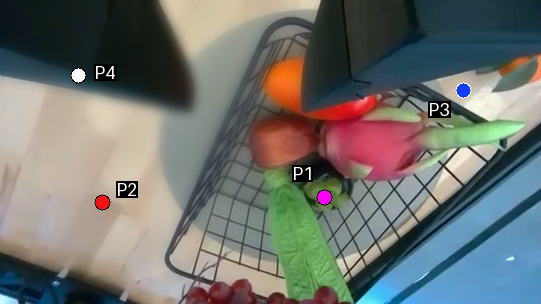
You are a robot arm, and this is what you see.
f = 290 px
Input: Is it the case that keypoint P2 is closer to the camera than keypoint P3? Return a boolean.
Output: False
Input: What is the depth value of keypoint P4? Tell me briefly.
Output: 6.1cm or so.
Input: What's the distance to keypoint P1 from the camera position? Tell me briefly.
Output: Roughly 31.8cm from the viewpoint.
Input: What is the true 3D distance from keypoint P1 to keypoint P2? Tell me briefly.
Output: 33.1cm or so.
